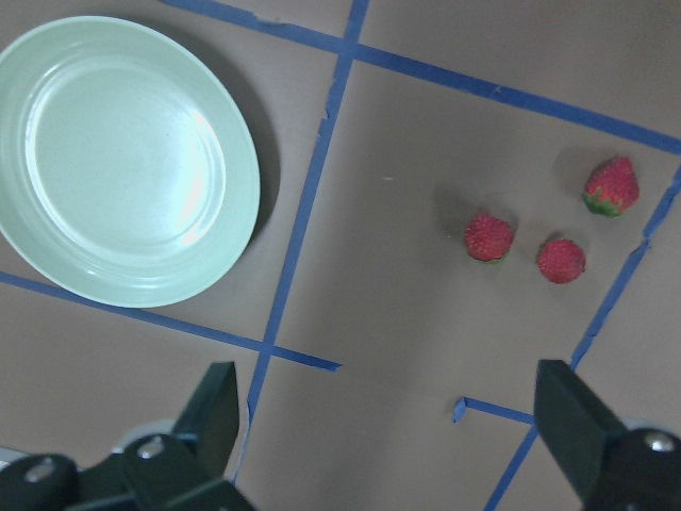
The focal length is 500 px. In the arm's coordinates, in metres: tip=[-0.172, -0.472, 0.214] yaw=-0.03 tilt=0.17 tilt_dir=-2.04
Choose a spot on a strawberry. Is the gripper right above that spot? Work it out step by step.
Strawberry: pixel (611, 191)
Going straight down, the gripper lands at: (392, 203)
Gap right in the image ≈ 0.139 m
Gap up in the image ≈ 0.014 m
Image right, in the arm's axes = (cos(yaw), sin(yaw)) = (cos(-0.03), sin(-0.03)) = (1.000, -0.030)
Image up, in the arm's axes = (-sin(yaw), cos(yaw)) = (0.030, 1.000)
Move = gap right · image right + gap up · image up = 0.139 · (1.000, -0.030) + 0.014 · (0.030, 1.000) = (0.139, 0.010) m
New position = tip + move = (-0.172, -0.472) + (0.139, 0.010) = (-0.033, -0.462) m
Length of the move = √(0.139² + 0.010²) = 0.139 m
Lined up (within 0.02 m)? 0.139 ≥ 0.02, so no
